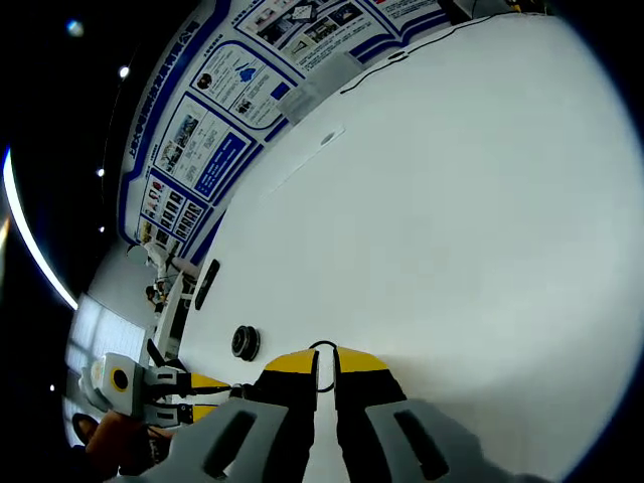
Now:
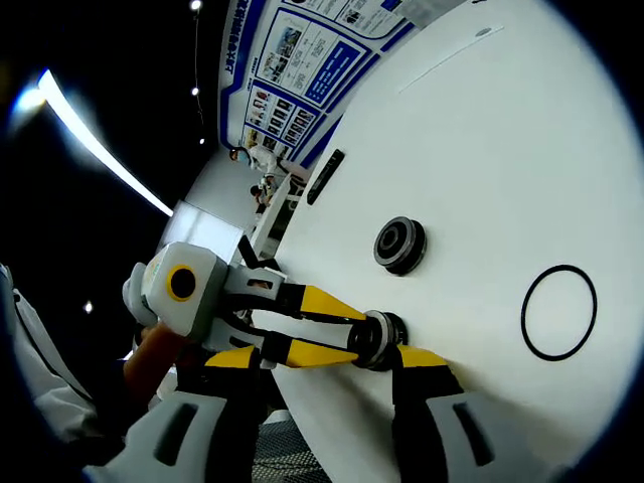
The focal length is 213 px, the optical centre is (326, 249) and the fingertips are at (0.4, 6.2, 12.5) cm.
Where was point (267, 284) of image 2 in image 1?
[169, 376]
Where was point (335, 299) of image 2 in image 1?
[212, 379]
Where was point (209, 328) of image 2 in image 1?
[142, 409]
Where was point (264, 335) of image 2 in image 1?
[176, 407]
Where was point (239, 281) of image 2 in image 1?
[152, 376]
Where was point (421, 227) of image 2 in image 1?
[253, 330]
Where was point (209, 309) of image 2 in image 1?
[138, 397]
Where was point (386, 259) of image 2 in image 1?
[237, 352]
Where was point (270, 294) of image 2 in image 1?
[172, 381]
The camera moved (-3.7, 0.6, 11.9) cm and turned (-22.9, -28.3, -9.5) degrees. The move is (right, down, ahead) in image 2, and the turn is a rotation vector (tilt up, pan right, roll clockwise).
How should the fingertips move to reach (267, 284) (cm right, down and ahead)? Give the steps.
Match in image 1: (169, 376)
Lens distortion: too large to triangulate
Estimated depth ≈ 16.7 cm
Right of the camera ≈ -4.8 cm
Down from the camera ≈ 2.8 cm
Offset = (right, down, depth) - fingertips = (-4.8, 2.8, 16.7) - (0.4, 6.2, 12.5) = (-5.2, -3.4, 4.2) cm
Would closing now pinch that exact spot? no
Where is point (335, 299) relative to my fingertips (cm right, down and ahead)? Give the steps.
Match in image 1: (212, 379)
Lens distortion: too large to triangulate
Estimated depth ≈ 14.5 cm
Right of the camera = (x - centre x) * depth / focal length = (335 - 326) * 14.5 / 213 = 0.6 cm
Down from the camera = (y - centre y) * depth / focal length = (299 - 249) * 14.5 / 213 = 3.4 cm
Offset = (right, down, depth) - fingertips = (0.6, 3.4, 14.5) - (0.4, 6.2, 12.5) = (0.2, -2.8, 2.0) cm
Would closing now pinch that exact spot? no
